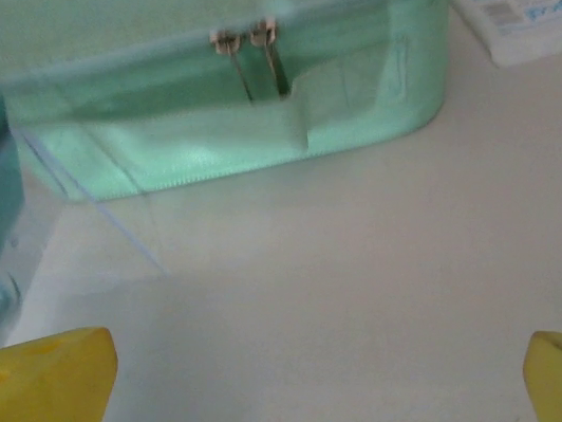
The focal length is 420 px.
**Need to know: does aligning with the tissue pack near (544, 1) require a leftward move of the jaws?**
No.

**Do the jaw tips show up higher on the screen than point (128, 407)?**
Yes.

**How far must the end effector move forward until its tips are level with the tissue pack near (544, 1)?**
It's 23.4 centimeters.

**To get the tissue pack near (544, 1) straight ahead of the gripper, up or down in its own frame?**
The gripper should go up.

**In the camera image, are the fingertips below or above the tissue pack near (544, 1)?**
In the camera image, the fingertips are below the tissue pack near (544, 1).

